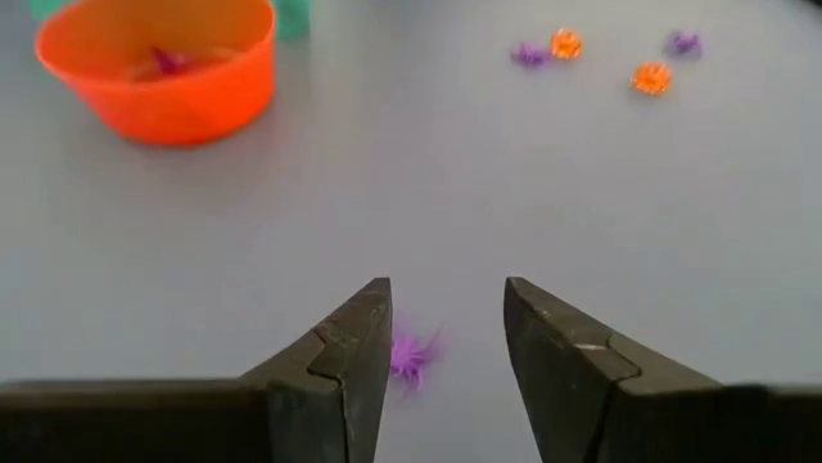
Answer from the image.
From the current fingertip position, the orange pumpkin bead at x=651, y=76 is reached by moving 16.0 cm to the right, 5.5 cm up and 21.0 cm forward.
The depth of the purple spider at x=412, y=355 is 16.4 cm.
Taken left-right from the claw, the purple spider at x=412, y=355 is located 0.8 cm to the left.
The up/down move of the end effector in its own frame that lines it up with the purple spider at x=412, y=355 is 4.8 cm down.
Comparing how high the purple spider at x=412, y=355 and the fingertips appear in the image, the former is lower.
